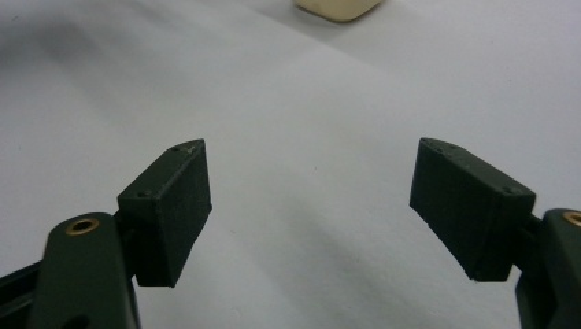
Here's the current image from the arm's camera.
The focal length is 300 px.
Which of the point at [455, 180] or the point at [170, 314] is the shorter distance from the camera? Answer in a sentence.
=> Out of the point at [455, 180] and the point at [170, 314], closest to the camera is the point at [455, 180].
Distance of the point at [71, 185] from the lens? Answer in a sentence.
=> From the viewpoint of this photo, the point at [71, 185] is 18.7 centimeters away.
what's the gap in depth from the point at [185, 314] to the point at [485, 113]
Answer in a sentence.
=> Measured from the camera, the point at [485, 113] sits behind the point at [185, 314] by 5.8 centimeters.
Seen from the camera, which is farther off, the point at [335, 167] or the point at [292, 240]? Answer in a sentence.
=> Between the point at [292, 240] and the point at [335, 167], the one that lies farther from the camera is the point at [335, 167].
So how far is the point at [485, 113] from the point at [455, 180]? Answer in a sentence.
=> The point at [455, 180] lies at a distance from the point at [485, 113] of about 14.5 centimeters.
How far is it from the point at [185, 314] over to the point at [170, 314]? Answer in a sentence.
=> As the crow flies, the point at [185, 314] to the point at [170, 314] is 0.7 centimeters.
